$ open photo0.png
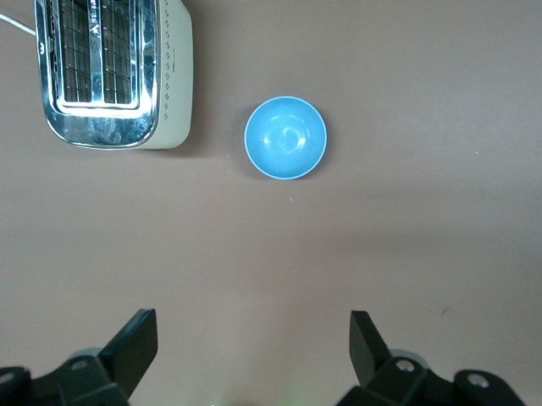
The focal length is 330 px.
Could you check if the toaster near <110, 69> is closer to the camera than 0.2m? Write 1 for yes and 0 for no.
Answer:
0
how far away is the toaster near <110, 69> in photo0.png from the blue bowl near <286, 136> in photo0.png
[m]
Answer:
0.285m
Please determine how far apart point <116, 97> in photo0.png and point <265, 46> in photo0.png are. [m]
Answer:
0.269m
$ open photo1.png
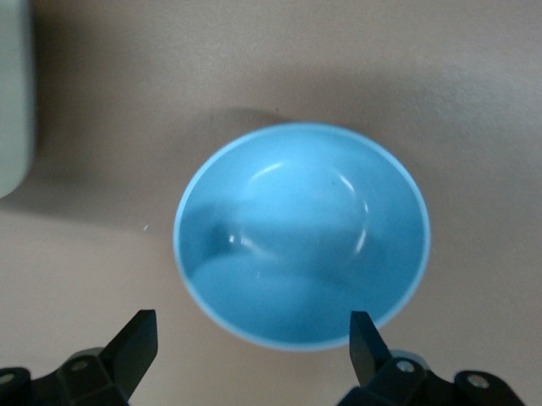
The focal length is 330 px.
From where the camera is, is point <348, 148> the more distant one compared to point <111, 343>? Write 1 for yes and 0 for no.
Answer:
1
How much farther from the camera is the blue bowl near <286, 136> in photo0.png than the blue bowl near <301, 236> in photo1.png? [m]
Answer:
0.364m
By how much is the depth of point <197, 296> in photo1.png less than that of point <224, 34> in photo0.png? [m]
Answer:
0.370m
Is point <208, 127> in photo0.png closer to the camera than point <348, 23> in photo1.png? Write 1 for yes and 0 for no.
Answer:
0
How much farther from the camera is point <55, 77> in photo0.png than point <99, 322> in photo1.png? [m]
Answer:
0.159m
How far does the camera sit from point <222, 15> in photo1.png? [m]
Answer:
0.174m
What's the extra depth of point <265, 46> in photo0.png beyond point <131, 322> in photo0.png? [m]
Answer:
0.423m
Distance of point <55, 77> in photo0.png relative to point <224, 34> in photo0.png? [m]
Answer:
0.274m
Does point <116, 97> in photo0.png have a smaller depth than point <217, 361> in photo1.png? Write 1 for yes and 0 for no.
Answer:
0
